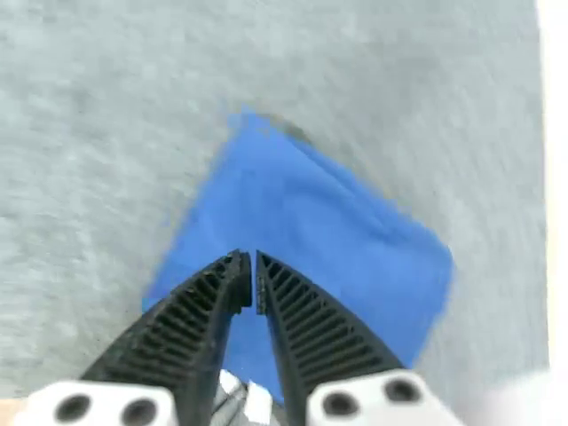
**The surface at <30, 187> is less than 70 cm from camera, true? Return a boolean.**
true

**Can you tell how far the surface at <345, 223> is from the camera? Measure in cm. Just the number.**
31.2

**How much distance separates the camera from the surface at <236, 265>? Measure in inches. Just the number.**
4.9

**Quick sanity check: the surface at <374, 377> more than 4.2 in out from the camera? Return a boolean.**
false

